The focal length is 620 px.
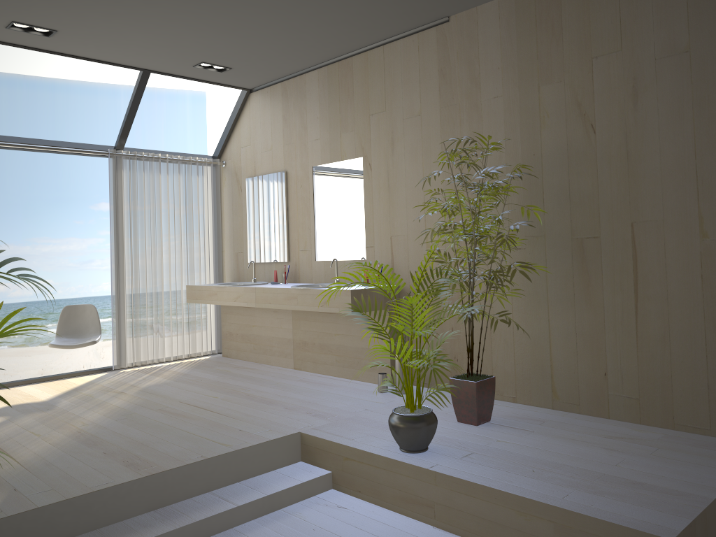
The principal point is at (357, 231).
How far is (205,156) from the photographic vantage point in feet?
22.0

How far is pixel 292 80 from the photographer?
587 cm

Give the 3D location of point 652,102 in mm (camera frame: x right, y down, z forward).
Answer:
(1677, -734, 3522)

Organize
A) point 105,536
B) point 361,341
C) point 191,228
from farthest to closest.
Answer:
1. point 191,228
2. point 361,341
3. point 105,536

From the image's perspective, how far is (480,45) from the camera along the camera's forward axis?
4.36 m

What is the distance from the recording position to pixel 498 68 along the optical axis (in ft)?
13.9

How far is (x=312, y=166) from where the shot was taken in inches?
223

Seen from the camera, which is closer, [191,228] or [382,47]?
[382,47]

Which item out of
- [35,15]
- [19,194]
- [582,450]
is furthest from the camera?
[19,194]

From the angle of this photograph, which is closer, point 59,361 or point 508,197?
point 508,197

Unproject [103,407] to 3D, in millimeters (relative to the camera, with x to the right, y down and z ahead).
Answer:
(-1811, 1258, 4409)

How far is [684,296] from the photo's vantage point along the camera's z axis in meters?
3.40

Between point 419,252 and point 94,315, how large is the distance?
115 inches

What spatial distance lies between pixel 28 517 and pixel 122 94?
14.7 metres

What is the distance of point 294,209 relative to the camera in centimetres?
586

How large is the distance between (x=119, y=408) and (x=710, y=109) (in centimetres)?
418

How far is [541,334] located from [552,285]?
0.33 meters

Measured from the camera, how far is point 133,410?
432 cm

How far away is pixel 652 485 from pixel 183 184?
16.6 ft

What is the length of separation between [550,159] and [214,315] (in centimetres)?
401

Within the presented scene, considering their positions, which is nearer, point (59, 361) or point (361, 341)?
point (361, 341)

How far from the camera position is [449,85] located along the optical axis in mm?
4546

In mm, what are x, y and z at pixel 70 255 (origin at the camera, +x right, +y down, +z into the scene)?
(-6991, 588, 15038)
